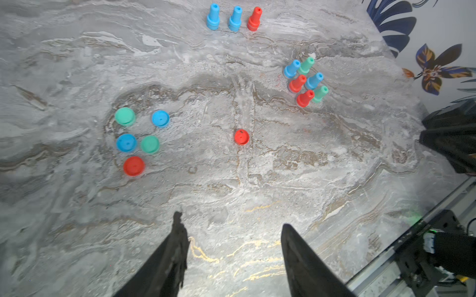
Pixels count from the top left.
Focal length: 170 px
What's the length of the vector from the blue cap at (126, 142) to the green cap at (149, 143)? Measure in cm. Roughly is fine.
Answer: The distance is about 3 cm.
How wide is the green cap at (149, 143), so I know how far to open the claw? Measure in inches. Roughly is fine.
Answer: Approximately 1 in.
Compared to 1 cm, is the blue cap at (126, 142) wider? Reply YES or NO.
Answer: YES.
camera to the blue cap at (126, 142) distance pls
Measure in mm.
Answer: Somewhere near 244 mm.
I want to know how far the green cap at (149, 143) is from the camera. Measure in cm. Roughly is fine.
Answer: 25 cm from the camera.
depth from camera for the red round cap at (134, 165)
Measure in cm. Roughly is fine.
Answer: 24 cm from the camera.
